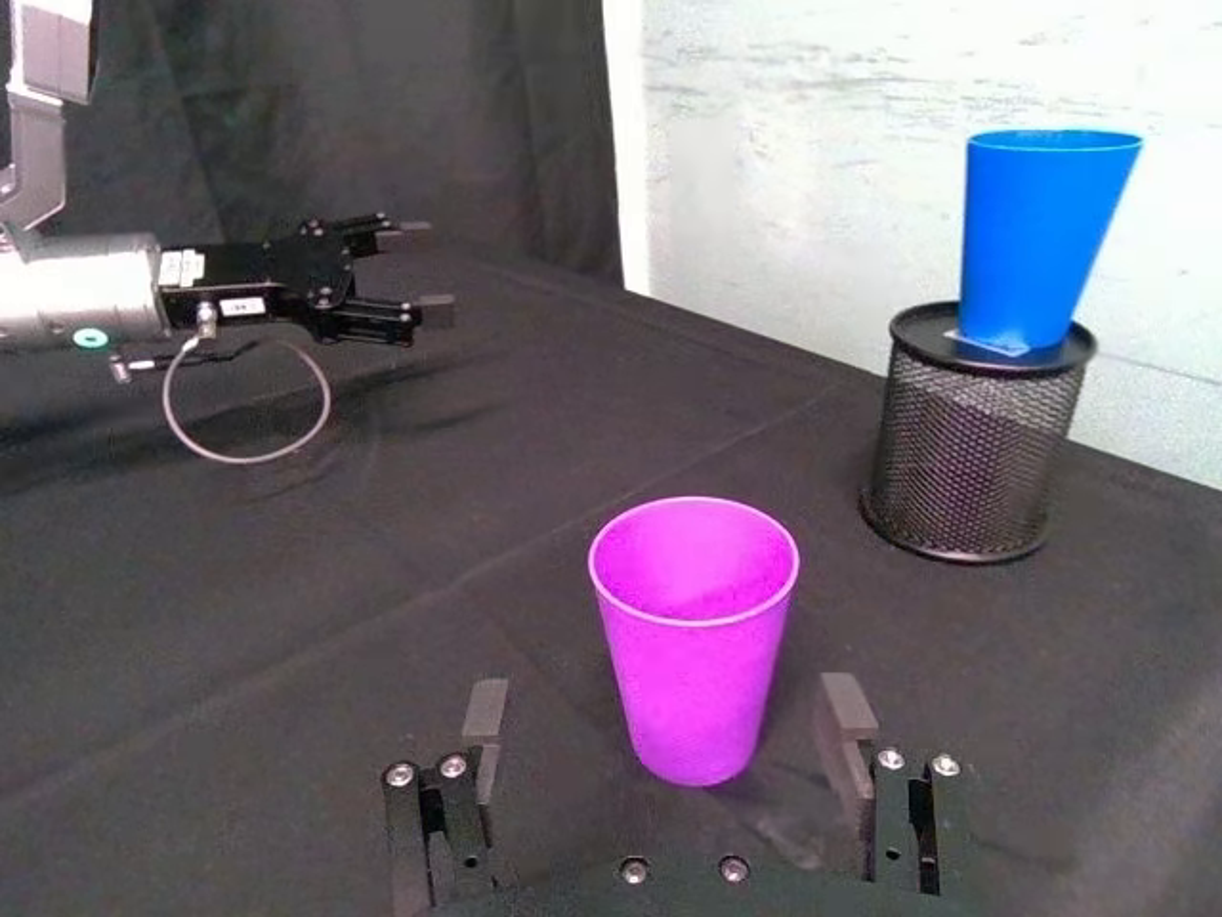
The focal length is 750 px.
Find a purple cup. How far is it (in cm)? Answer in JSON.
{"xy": [695, 640], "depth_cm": 20.5}
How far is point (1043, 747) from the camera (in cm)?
25.6
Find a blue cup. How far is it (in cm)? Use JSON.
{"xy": [1043, 232], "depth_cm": 29.4}
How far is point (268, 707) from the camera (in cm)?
29.5
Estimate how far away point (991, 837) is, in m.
0.229
